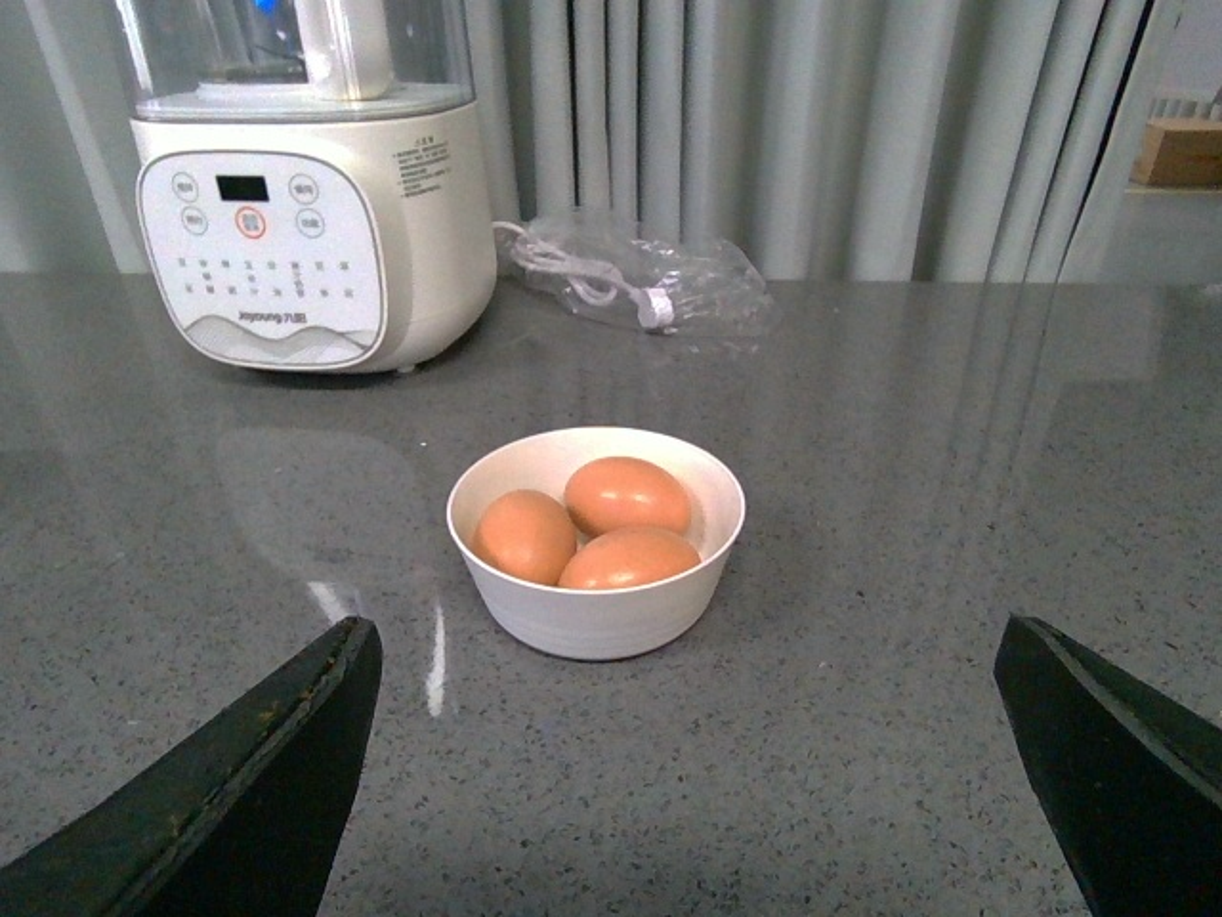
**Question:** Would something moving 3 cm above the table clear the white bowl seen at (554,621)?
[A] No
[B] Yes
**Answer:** A

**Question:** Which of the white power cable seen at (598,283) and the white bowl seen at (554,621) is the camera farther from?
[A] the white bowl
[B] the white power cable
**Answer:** B

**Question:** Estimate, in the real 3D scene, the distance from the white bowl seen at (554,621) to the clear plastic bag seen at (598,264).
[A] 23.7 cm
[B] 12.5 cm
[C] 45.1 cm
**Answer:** C

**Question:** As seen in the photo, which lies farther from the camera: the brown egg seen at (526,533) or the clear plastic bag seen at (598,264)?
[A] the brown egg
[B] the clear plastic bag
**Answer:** B

